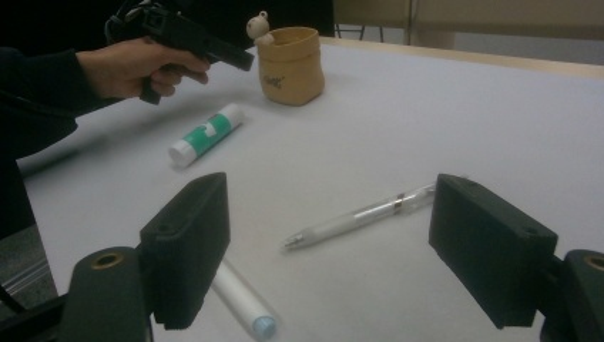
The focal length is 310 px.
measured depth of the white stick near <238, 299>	0.184 m
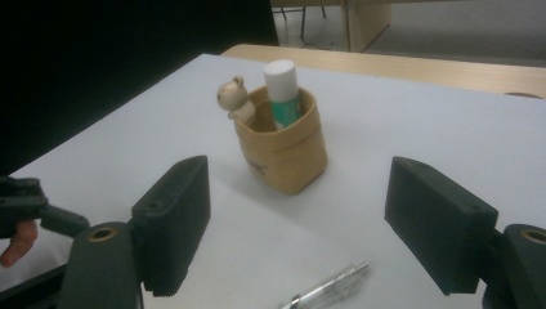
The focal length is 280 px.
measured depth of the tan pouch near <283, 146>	0.222 m
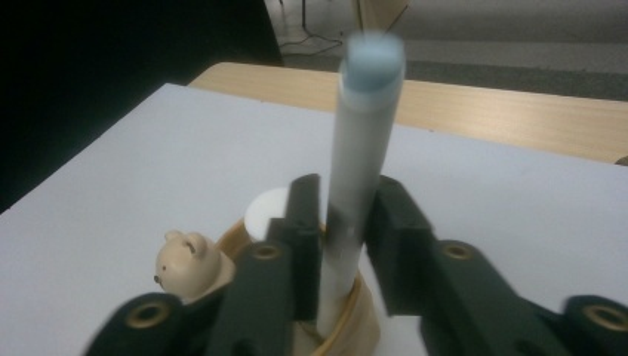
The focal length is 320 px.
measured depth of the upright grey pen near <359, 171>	0.076 m
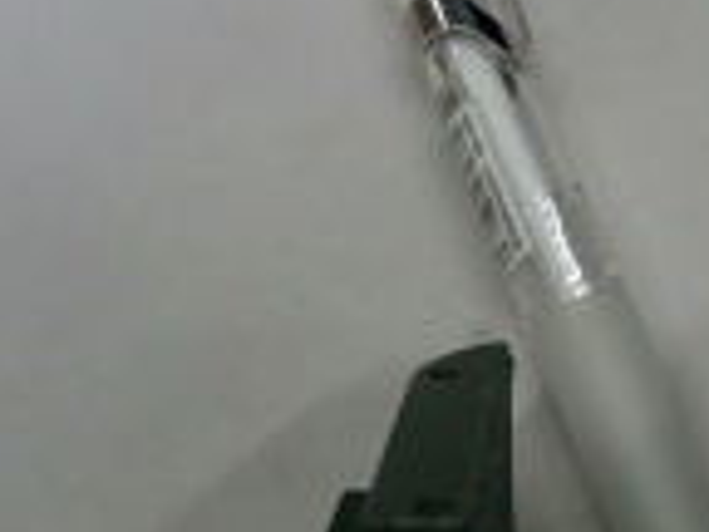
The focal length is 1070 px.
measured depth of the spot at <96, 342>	0.124 m
